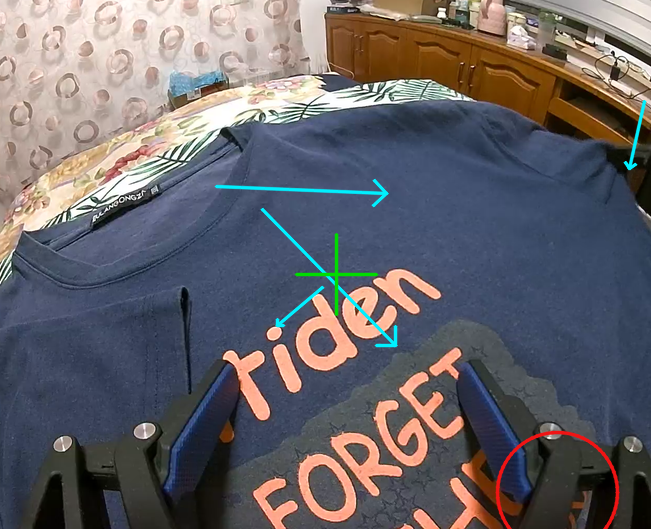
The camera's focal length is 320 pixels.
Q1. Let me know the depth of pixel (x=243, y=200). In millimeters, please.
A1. 180 mm

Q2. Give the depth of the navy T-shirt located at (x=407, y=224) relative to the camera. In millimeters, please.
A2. 162 mm

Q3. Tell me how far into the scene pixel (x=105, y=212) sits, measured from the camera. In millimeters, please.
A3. 188 mm

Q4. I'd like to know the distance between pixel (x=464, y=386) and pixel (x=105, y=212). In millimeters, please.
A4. 235 mm

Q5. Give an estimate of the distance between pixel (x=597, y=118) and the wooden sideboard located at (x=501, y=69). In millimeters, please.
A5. 406 mm

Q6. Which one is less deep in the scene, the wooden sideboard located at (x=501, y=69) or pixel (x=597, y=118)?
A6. pixel (x=597, y=118)

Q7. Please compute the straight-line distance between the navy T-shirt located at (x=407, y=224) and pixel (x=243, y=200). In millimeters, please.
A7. 92 mm

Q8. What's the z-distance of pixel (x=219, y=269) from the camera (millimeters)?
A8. 150 mm

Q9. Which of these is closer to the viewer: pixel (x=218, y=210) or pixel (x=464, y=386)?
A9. pixel (x=464, y=386)

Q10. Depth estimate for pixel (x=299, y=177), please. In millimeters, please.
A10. 190 mm

